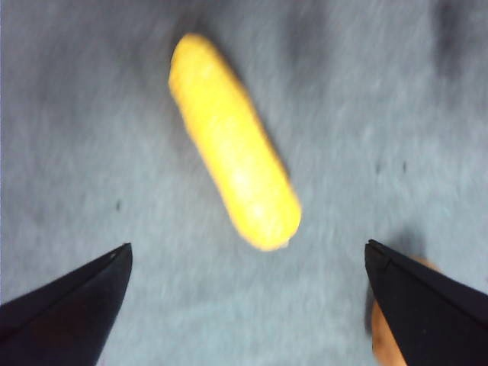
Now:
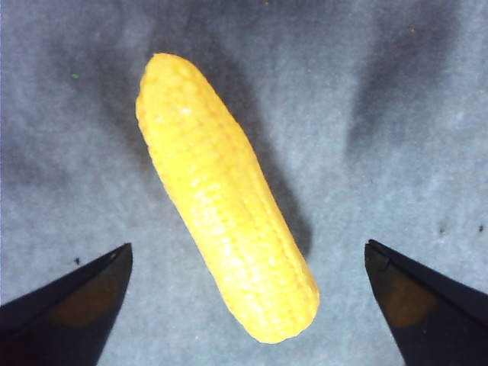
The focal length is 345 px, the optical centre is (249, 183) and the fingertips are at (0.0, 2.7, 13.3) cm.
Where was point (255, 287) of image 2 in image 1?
[258, 198]
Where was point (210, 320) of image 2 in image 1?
[219, 253]
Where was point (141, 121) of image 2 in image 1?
[175, 84]
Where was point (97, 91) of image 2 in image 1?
[135, 70]
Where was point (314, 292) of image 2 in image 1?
[297, 205]
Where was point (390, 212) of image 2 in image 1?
[341, 157]
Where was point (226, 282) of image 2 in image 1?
[236, 199]
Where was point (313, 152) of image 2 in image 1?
[284, 112]
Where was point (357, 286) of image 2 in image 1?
[325, 217]
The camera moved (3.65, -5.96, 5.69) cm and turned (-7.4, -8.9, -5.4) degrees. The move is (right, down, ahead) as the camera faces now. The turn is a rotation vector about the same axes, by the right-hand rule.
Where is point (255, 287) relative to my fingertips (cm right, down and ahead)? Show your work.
Match in image 1: (258, 198)
Lens distortion: small
With the camera's turn undone = (258, 198) rotated by (7.4, 8.9, 5.4) degrees = (313, 157)
Shift in y = 157 − 287 = -130 px
Pixels from centre = 157 − 183 = -26 px
Depth = (focal length × move down − pixels from centre × move ahead) / shift = (345 × (-5.96) − (-26) × 5.69) / (-130) = (-2056.2 − (-147.94)) / (-130) = -1908.26 / (-130) = 14.7 cm
Right of the camera = (x − centre x) × depth / focal length = (255 − 249) × 14.7 / 345 = 0.3 cm
Down from the camera = (y − centre y) × depth / focal length = (287 − 183) × 14.7 / 345 = 4.4 cm
From the fingertips = (right, down, depth) − fingertips = (0.3, 4.4, 14.7) − (0.0, 2.7, 13.3) = (0.3, 1.7, 1.4) cm
Between the fingers? no
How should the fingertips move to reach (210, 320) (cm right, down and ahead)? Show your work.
Match in image 1: (219, 253)
Lens distortion: small
With the camera's turn undone = (219, 253) rotated by (7.4, 8.9, 5.4) degrees = (268, 207)
Shift in y = 207 − 320 = -113 px
Pixels from centre = 207 − 183 = 24 px
Depth = (focal length × move down − pixels from centre × move ahead) / shift = (345 × (-5.96) − 24 × 5.69) / (-113) = (-2056.2 − 136.56) / (-113) = -2192.76 / (-113) = 19.4 cm
Right of the camera = (x − centre x) × depth / focal length = (210 − 249) × 19.4 / 345 = -2.2 cm
Down from the camera = (y − centre y) × depth / focal length = (320 − 183) × 19.4 / 345 = 7.7 cm
From the fingertips = (right, down, depth) − fingertips = (-2.2, 7.7, 19.4) − (0.0, 2.7, 13.3) = (-2.2, 5.0, 6.1) cm
Between the fingers? no
